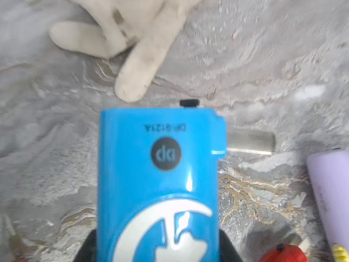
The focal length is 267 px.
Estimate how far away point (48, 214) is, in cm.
22.2
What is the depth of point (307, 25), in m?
0.27
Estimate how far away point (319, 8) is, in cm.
27.9
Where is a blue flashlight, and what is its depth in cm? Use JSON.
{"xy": [158, 199], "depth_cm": 6.4}
